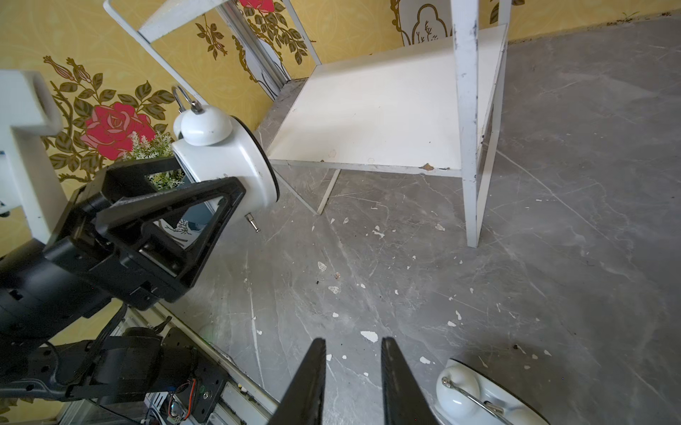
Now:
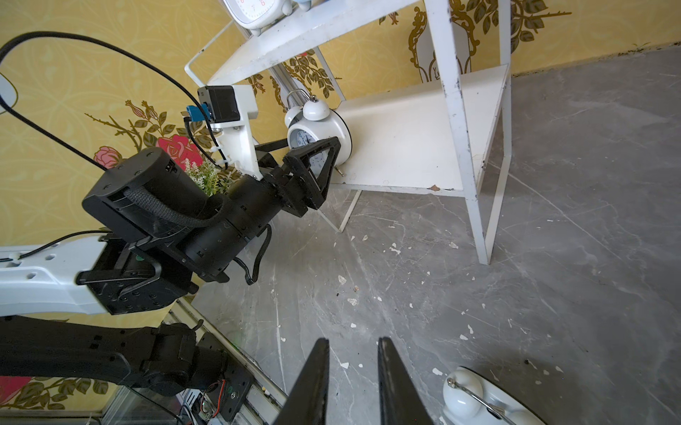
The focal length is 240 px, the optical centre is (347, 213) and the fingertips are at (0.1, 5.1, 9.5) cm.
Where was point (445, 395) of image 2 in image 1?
[438, 391]
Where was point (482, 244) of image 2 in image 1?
[473, 226]
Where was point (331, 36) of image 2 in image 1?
out of view
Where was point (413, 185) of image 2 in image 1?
[402, 163]
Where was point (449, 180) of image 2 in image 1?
[443, 158]
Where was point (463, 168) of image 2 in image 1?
[465, 143]
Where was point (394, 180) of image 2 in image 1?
[380, 158]
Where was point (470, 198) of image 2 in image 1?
[467, 179]
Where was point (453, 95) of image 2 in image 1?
[466, 46]
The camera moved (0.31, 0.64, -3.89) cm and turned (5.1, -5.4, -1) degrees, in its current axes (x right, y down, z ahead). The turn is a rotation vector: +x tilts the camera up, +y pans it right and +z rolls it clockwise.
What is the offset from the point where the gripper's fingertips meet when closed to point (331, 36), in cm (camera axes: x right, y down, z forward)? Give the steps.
Match in image 1: out of view, so can't triangulate
Depth: about 17.7 cm
Right of the camera: about -1.2 cm
Down from the camera: about -12.3 cm
From the fingertips = (right, down, depth) - fingertips = (-1.2, -12.3, 17.7) - (0.1, 5.1, 9.5) = (-1.3, -17.4, 8.2) cm
Between the fingers? no
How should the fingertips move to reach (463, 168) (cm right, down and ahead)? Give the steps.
Match in image 1: (465, 143)
Lens distortion: small
Without the rotation = (465, 143) rotated by (-5.1, 5.4, 1) degrees = (493, 165)
Shift in x = 493 - 463 = 30 px
Pixels from centre = 493 - 347 = 146 px
Depth = (focal length * move right - pixels from centre * move ahead) / shift = (240 * 0.31 - 146 * (-3.89)) / 30 = (74.4 - (-567.94)) / 30 = 642.34 / 30 = 21.4 cm
Right of the camera: about 10.3 cm
Down from the camera: about -3.8 cm
From the fingertips = (right, down, depth) - fingertips = (10.3, -3.8, 21.4) - (0.1, 5.1, 9.5) = (10.2, -8.9, 11.9) cm
Between the fingers? no
